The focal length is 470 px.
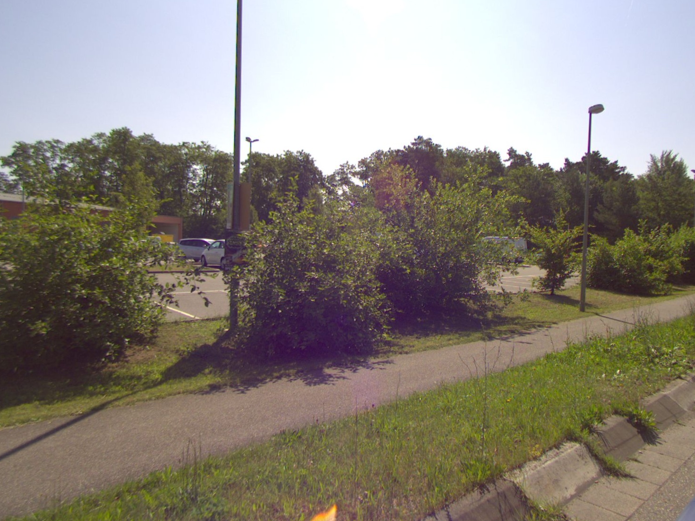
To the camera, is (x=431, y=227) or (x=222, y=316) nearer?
(x=222, y=316)

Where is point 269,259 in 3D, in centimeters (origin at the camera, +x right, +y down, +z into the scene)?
(-131, -2, 787)

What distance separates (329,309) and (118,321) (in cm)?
328

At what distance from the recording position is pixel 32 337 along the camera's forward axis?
627 centimetres

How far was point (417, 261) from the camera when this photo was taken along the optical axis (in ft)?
40.9

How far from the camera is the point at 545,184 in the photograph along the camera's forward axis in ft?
224

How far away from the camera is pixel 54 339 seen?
6387 mm

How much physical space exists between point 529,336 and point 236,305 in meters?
5.89

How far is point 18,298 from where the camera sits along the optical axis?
6343 millimetres

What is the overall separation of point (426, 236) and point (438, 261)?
85cm

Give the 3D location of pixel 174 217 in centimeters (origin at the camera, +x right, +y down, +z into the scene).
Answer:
(-2944, -704, 7948)

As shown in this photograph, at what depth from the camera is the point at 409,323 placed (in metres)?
11.4

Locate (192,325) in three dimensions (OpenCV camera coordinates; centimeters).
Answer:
(-310, 125, 937)

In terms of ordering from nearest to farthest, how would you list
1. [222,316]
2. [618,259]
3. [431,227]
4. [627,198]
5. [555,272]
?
[222,316], [431,227], [555,272], [618,259], [627,198]

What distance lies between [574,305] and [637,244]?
983 centimetres

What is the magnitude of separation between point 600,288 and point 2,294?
23.0 m

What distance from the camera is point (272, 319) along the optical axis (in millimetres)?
8221

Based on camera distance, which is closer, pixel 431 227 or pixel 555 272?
pixel 431 227

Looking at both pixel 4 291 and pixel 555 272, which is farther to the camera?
pixel 555 272

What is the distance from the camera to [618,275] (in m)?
22.3

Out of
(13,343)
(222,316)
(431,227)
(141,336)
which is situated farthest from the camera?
(431,227)

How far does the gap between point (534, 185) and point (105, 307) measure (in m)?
69.2

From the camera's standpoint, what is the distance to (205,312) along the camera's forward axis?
1116 cm
